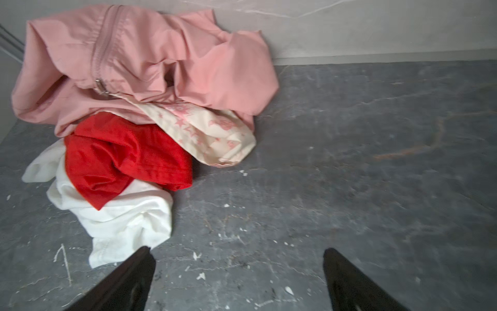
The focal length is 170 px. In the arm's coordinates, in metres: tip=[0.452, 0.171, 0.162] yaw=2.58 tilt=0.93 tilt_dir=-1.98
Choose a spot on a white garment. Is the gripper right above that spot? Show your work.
White garment: pixel (132, 223)
Spot straight below the gripper: (259, 248)
Error right in the image ≈ -0.181 m
Error up in the image ≈ 0.034 m
Image right, in the arm's axes = (cos(yaw), sin(yaw)) = (cos(2.58), sin(2.58)) = (-0.846, 0.533)
Image up, in the arm's axes = (-sin(yaw), cos(yaw)) = (-0.533, -0.846)
Move = error right × image right + error up × image up = -0.181 × (-0.846, 0.533) + 0.034 × (-0.533, -0.846) = (0.135, -0.125) m
Goal = tip + move = (0.452, 0.171) + (0.135, -0.125) = (0.587, 0.046) m
Length of the move = √(0.135² + (-0.125)²) = 0.184 m
Lined up (within 0.02 m)? 0.184 ≥ 0.02, so no
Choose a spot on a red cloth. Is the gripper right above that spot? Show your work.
Red cloth: pixel (118, 151)
Spot straight below the gripper: (259, 248)
Error right in the image ≈ -0.166 m
Error up in the image ≈ 0.107 m
Image right, in the arm's axes = (cos(yaw), sin(yaw)) = (cos(2.58), sin(2.58)) = (-0.846, 0.533)
Image up, in the arm's axes = (-sin(yaw), cos(yaw)) = (-0.533, -0.846)
Move = error right × image right + error up × image up = -0.166 × (-0.846, 0.533) + 0.107 × (-0.533, -0.846) = (0.083, -0.179) m
Goal = tip + move = (0.452, 0.171) + (0.083, -0.179) = (0.535, -0.008) m
Length of the move = √(0.083² + (-0.179)²) = 0.197 m
Lined up (within 0.02 m)? 0.197 ≥ 0.02, so no
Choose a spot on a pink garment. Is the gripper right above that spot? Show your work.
Pink garment: pixel (132, 51)
Spot straight below the gripper: (259, 248)
Error right in the image ≈ -0.155 m
Error up in the image ≈ 0.240 m
Image right, in the arm's axes = (cos(yaw), sin(yaw)) = (cos(2.58), sin(2.58)) = (-0.846, 0.533)
Image up, in the arm's axes = (-sin(yaw), cos(yaw)) = (-0.533, -0.846)
Move = error right × image right + error up × image up = -0.155 × (-0.846, 0.533) + 0.240 × (-0.533, -0.846) = (0.003, -0.286) m
Goal = tip + move = (0.452, 0.171) + (0.003, -0.286) = (0.455, -0.115) m
Length of the move = √(0.003² + (-0.286)²) = 0.286 m
Lined up (within 0.02 m)? 0.286 ≥ 0.02, so no
